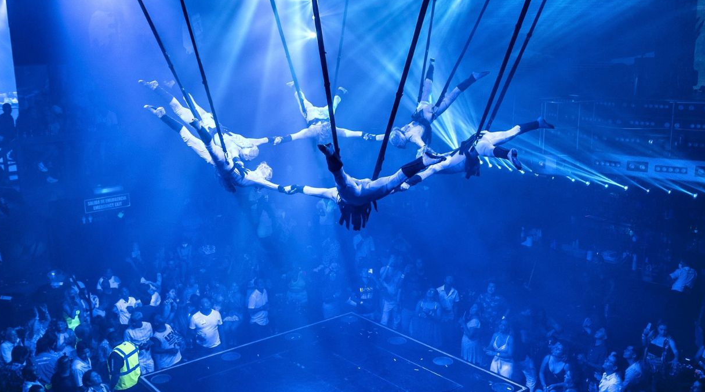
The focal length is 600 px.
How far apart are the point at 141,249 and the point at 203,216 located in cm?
186

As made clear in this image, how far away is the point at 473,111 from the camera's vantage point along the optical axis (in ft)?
42.4

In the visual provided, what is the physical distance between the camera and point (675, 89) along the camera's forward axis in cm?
1015

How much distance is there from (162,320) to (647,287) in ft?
27.0

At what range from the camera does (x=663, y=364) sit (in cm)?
804

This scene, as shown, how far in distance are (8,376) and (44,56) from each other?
7183 mm

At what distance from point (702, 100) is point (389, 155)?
7.34 m

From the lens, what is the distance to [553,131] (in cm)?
1134

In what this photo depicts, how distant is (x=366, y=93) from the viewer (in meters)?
14.8

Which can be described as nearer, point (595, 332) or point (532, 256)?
point (595, 332)

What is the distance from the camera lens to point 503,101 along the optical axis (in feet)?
41.9

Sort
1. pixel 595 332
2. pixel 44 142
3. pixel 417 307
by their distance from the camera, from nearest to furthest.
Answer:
pixel 595 332 < pixel 417 307 < pixel 44 142

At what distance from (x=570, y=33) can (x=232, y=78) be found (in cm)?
771

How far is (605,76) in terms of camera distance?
435 inches

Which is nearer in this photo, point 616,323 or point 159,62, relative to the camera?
point 616,323

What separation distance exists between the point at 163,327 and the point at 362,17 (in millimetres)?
8557

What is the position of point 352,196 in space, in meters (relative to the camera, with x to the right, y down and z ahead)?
(0.00, 0.01, 4.08)

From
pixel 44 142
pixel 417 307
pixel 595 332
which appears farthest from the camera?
pixel 44 142

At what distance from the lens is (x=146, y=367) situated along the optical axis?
27.0ft

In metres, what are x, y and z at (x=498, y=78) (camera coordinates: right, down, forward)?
(0.89, -0.71, 3.65)

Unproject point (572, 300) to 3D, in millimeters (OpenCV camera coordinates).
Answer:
(4098, 1952, 11277)

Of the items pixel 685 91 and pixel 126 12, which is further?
pixel 126 12

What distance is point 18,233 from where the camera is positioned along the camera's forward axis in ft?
37.3
